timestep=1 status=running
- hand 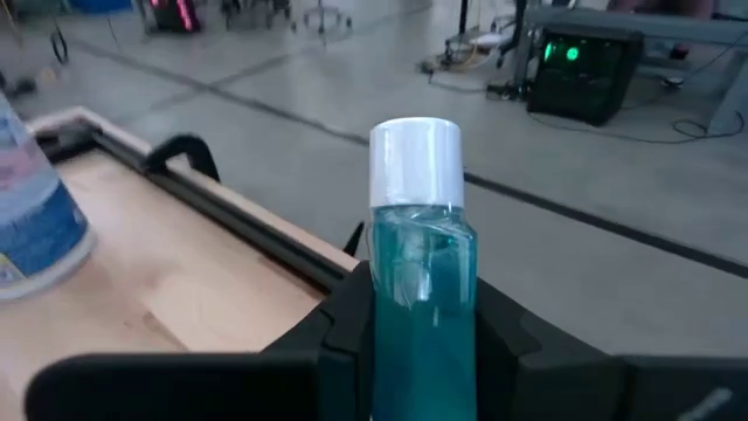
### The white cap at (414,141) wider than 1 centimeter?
yes

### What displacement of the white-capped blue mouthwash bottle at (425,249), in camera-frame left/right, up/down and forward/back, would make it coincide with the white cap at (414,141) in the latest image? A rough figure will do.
0 centimeters to the left, 3 centimeters up, 1 centimeter forward

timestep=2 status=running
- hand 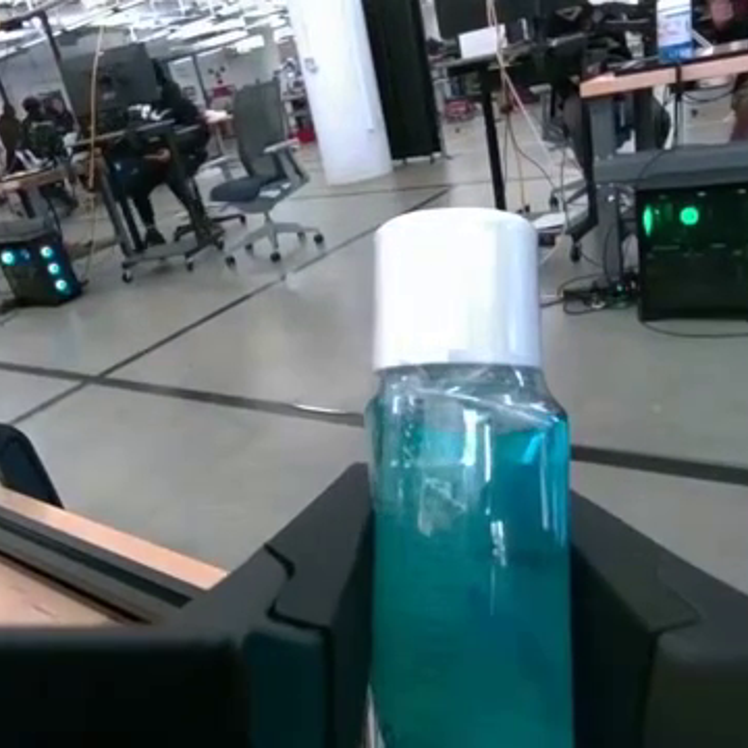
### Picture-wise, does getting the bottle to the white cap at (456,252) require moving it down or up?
up

